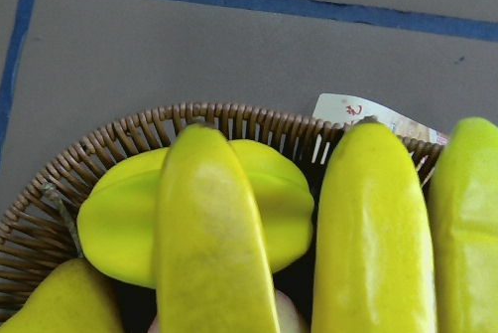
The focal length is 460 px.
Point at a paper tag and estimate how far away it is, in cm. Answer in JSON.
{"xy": [337, 108], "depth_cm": 24.0}
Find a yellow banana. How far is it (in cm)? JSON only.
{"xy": [374, 326], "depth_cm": 14.2}
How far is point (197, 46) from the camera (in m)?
0.26
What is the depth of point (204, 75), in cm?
25.4
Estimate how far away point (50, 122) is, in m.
0.26
